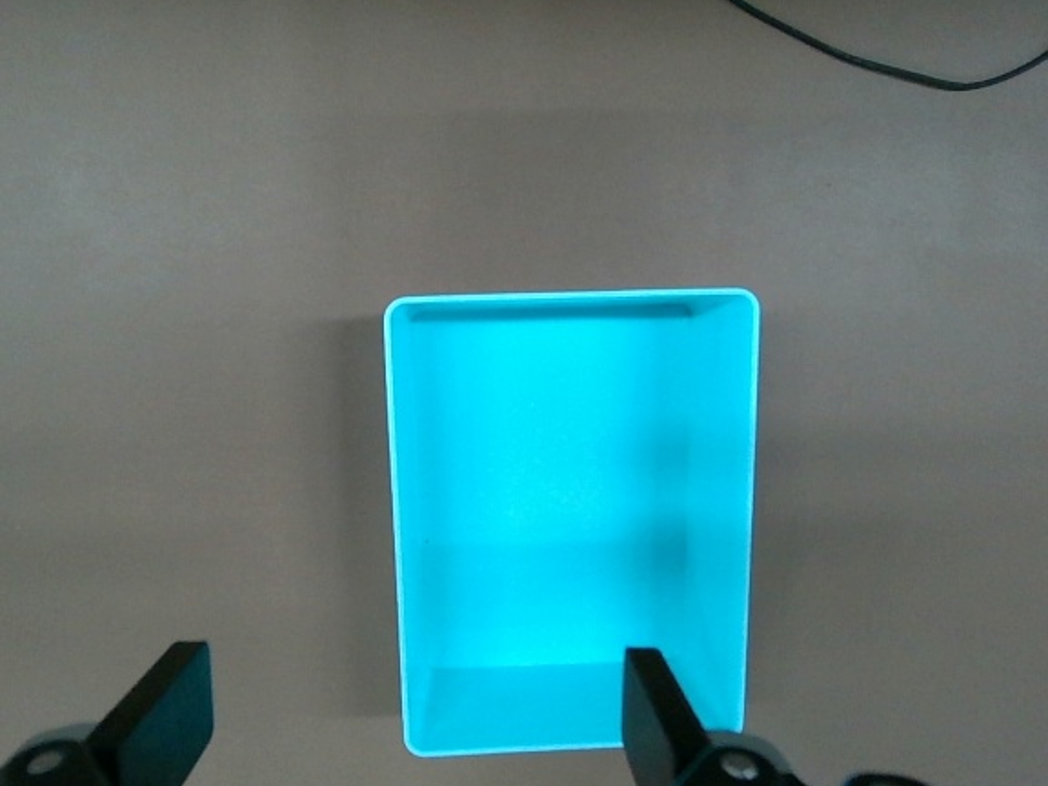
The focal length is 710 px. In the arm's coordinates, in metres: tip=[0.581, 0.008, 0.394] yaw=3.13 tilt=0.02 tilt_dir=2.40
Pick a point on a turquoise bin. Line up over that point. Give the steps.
Turquoise bin: pixel (572, 430)
Going straight down, the gripper lands at: (445, 419)
Offset right in the picture ≈ 0.098 m
Offset up in the picture ≈ -0.010 m
Picture right, in the arm's axes = (cos(yaw), sin(yaw)) = (cos(3.13), sin(3.13)) = (-1.000, 0.012)
Picture up, in the arm's axes = (-sin(yaw), cos(yaw)) = (-0.012, -1.000)
Move = offset right * picture right + offset up * picture up = 0.098 * (-1.000, 0.012) + (-0.010) * (-0.012, -1.000) = (-0.098, 0.011) m
Target = tip + move = (0.581, 0.008) + (-0.098, 0.011) = (0.483, 0.019) m
Distance to move = sqrt((-0.098)^2 + 0.011^2) = 0.099 m
Already lined up (within 0.02 m)? 0.099 >= 0.02, so no
